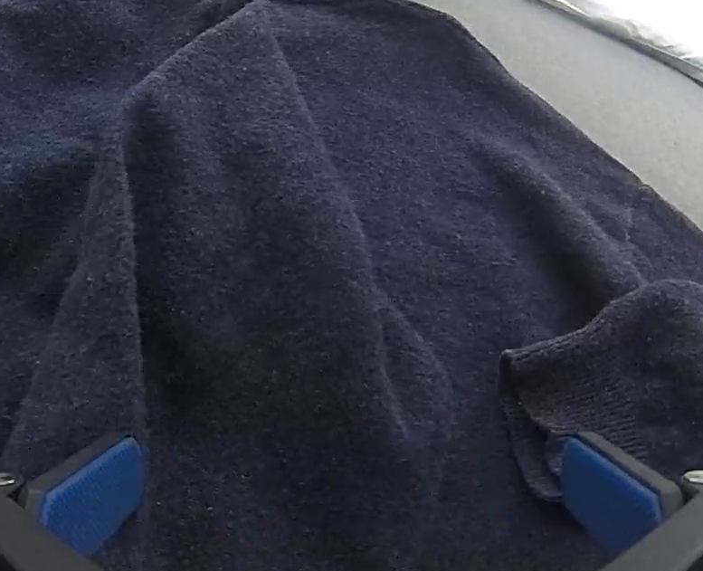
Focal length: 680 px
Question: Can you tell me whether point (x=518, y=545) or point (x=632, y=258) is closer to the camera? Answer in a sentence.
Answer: Point (x=518, y=545) is nearer the lens.

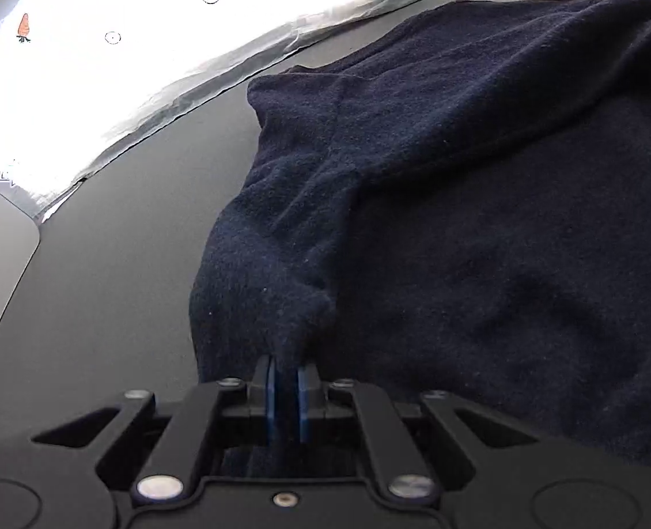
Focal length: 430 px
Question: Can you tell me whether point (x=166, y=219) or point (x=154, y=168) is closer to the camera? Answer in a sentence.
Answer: Point (x=166, y=219) is nearer the lens.

